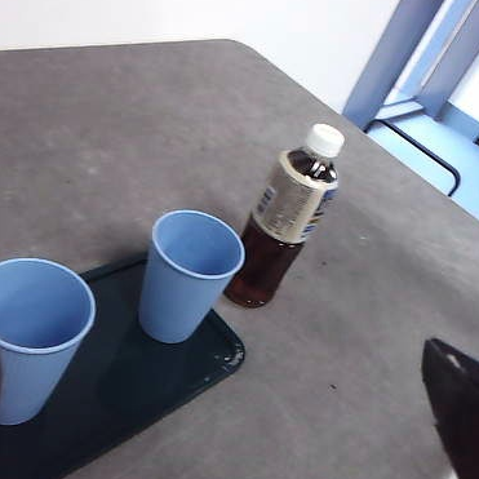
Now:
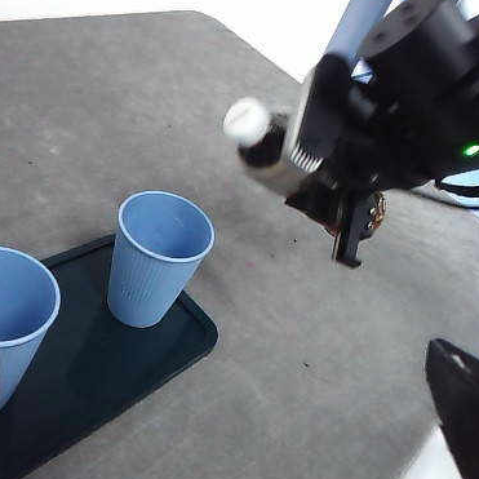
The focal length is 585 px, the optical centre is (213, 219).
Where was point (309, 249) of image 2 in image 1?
[339, 272]
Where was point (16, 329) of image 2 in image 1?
[50, 338]
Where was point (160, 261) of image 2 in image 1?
[191, 277]
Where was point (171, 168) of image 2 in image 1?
[203, 190]
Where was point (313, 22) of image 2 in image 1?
[346, 50]
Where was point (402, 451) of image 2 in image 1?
[429, 477]
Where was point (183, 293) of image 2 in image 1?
[212, 311]
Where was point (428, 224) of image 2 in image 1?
[460, 250]
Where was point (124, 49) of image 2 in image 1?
[161, 75]
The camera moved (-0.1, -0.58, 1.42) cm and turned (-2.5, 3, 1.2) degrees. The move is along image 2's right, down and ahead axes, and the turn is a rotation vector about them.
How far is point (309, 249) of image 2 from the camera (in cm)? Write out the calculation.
Match in image 1: (339, 272)
Lens distortion: small
Corrected for the turn = (339, 272) rotated by (2.5, -3, -1.2) degrees = (308, 244)
Parallax in y = 244 − 249 = -5 px, too small to triangulate
Depth ≈ 72.9 cm
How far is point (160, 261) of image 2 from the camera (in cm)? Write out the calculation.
Match in image 1: (191, 277)
Lens distortion: small
Corrected for the turn = (191, 277) rotated by (2.5, -3, -1.2) degrees = (161, 252)
Parallax in y = 252 − 261 = -9 px, too small to triangulate
Depth ≈ 46.7 cm
